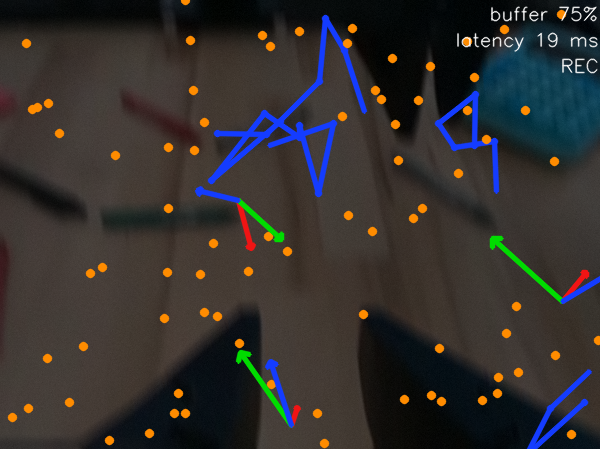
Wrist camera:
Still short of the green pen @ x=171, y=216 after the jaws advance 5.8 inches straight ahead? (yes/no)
Yes

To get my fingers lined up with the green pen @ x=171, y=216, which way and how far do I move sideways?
Left: 2.8 inches

